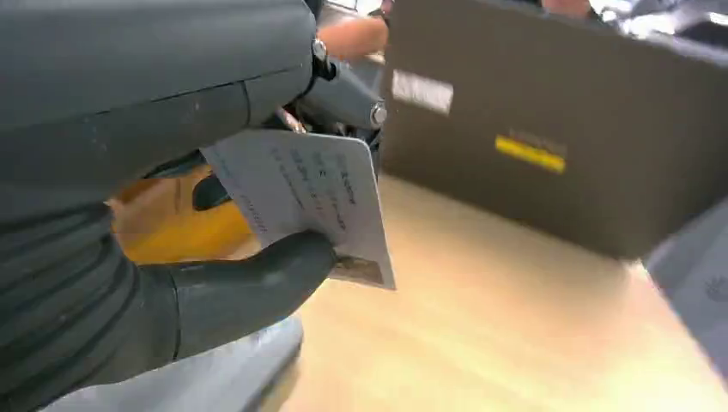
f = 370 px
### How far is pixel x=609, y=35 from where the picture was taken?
0.271 m

